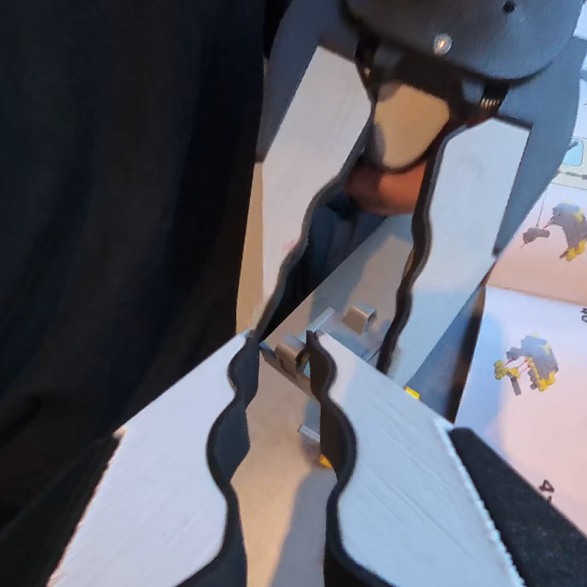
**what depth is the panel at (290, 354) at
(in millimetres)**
147 mm, roughly.

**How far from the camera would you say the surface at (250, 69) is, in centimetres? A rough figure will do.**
It's roughly 27 cm from the lens.

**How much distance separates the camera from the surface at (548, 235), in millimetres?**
Looks like 251 mm.

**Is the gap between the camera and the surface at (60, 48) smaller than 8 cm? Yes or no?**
no

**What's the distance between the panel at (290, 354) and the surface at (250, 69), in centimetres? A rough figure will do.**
I get 17 cm.

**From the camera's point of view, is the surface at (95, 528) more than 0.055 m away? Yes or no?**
yes

